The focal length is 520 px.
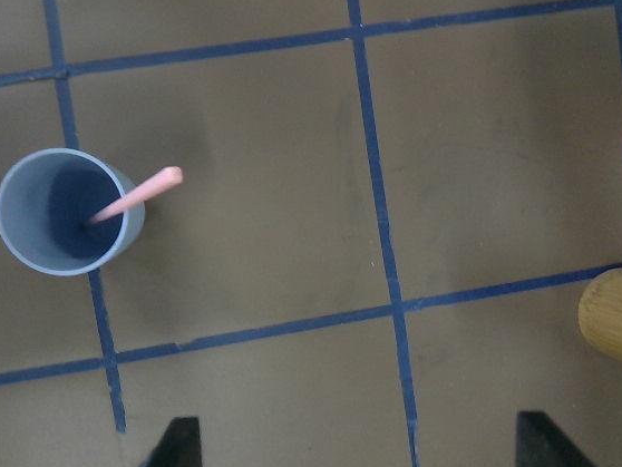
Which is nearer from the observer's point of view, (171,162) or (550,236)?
(171,162)

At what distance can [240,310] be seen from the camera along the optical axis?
43.6 cm

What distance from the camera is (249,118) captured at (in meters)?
0.43

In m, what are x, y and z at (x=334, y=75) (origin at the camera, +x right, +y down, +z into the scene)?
(0.020, -0.132, 0.431)

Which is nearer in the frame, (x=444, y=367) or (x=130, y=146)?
(x=130, y=146)

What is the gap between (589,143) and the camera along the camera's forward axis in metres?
0.45

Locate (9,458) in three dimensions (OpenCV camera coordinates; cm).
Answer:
(-25.0, 18.7, 42.9)

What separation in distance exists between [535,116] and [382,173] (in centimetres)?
14.4

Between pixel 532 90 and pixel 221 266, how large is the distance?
0.31m

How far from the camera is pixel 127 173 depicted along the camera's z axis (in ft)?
1.39

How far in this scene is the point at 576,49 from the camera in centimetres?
44.6

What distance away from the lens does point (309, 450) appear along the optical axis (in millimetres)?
449

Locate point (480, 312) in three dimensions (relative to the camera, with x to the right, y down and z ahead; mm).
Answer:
(150, 70, 453)

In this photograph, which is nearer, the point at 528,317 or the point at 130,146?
the point at 130,146

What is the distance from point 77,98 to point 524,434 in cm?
40.5

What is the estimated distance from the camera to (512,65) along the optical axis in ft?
1.45

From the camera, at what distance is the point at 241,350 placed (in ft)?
1.44

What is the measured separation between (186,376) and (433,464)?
0.23m

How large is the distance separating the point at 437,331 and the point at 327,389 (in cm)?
10.9

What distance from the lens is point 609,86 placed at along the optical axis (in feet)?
1.48

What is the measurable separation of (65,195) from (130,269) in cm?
7.7
